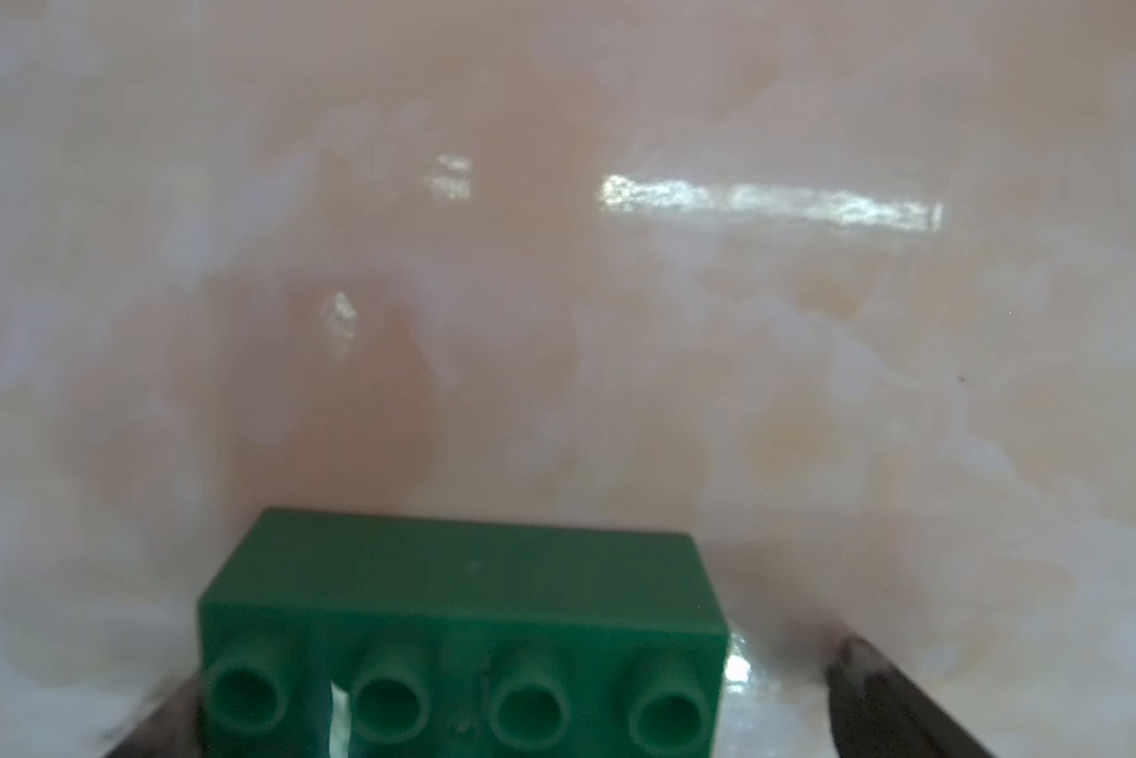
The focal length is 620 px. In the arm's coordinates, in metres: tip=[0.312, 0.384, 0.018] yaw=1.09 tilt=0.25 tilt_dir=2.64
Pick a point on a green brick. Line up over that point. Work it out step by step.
Green brick: at (518, 656)
Spot straight below the gripper: (537, 687)
Error right in the picture ≈ -0.003 m
Error up in the picture ≈ 0.020 m
Picture right, in the arm's axes = (cos(yaw), sin(yaw)) = (cos(1.09), sin(1.09)) = (0.462, 0.887)
Picture up, in the arm's axes = (-sin(yaw), cos(yaw)) = (-0.887, 0.462)
Move = error right · picture right + error up · picture up = -0.003 · (0.462, 0.887) + 0.020 · (-0.887, 0.462) = (-0.019, 0.007) m
Goal = tip + move = (0.312, 0.384) + (-0.019, 0.007) = (0.293, 0.391) m
Distance to move = √((-0.019)² + 0.007²) = 0.02025 m
Already lined up (within 0.02 m)? 0.02025 ≥ 0.02, so no
